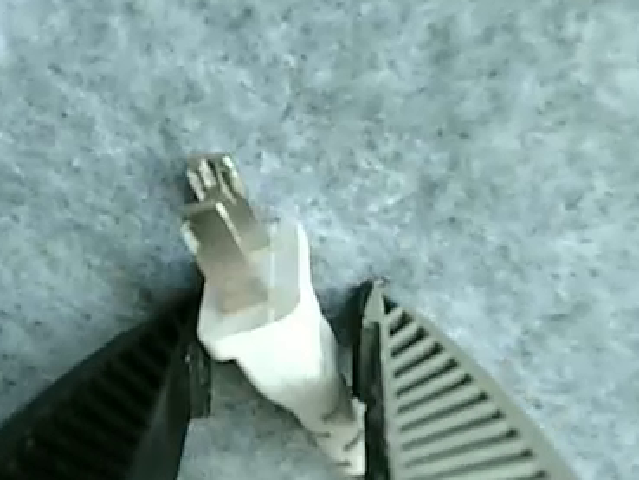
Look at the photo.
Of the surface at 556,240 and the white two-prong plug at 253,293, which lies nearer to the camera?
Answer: white two-prong plug at 253,293
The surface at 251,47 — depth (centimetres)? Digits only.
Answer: 10.9
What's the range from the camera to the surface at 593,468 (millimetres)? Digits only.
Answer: 158
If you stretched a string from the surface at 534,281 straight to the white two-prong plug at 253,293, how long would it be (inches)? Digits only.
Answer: 2.1
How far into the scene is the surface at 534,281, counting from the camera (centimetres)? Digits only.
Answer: 13.3
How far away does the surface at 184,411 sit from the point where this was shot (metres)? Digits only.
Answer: 0.117
